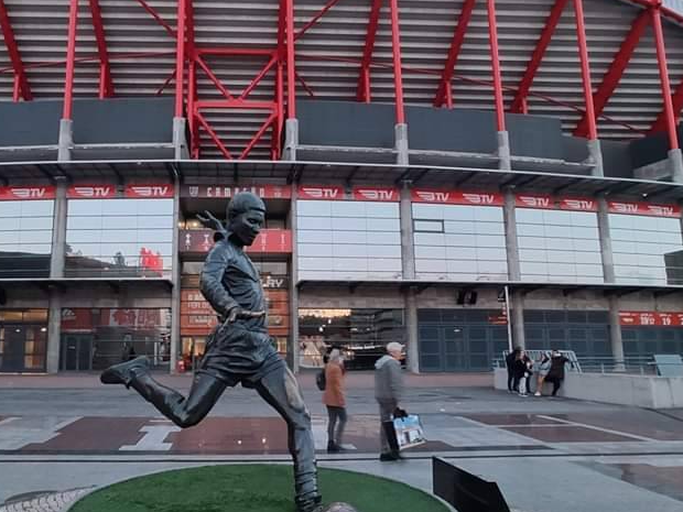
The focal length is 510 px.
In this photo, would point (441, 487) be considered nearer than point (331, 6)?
Yes

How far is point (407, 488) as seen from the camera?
508 cm

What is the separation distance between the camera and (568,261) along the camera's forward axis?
107 feet

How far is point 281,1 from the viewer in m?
33.4

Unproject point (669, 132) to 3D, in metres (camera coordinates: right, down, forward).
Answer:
(19.85, -7.60, 36.54)

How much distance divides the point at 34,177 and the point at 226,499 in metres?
27.7

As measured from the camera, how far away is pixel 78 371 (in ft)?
84.0

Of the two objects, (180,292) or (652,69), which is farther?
(652,69)

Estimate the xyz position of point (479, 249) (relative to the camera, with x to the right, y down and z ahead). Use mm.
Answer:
(7526, -308, 31084)

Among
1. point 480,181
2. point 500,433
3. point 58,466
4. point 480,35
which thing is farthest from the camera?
point 480,35

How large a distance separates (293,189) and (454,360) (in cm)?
1333

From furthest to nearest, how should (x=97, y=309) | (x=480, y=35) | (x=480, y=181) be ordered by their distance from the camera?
(x=480, y=35) > (x=480, y=181) > (x=97, y=309)

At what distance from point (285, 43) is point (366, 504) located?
1308 inches

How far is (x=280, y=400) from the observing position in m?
4.39

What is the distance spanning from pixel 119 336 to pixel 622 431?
23119mm

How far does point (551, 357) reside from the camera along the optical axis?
2223 cm

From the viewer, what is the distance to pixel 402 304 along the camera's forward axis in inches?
1196

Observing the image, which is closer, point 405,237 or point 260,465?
point 260,465

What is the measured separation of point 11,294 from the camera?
1014 inches

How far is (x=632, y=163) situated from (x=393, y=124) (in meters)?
17.4

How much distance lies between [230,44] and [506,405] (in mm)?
29122

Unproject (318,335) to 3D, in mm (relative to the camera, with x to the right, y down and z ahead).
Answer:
(-1456, 4529, 28964)

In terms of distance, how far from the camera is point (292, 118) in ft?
93.5
